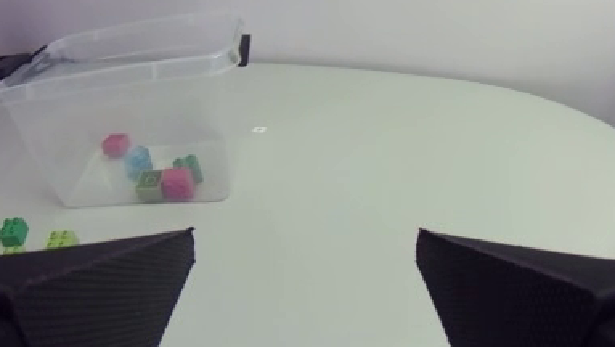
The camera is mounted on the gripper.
The actual distance between the spot at pixel (36,185) and the spot at pixel (304,187) is close to 40 cm.
The actual distance between the spot at pixel (142,302) and the spot at pixel (443,58) is close to 73 cm.
The actual distance between the spot at pixel (24,188) and the spot at pixel (164,47) is close to 30 cm.
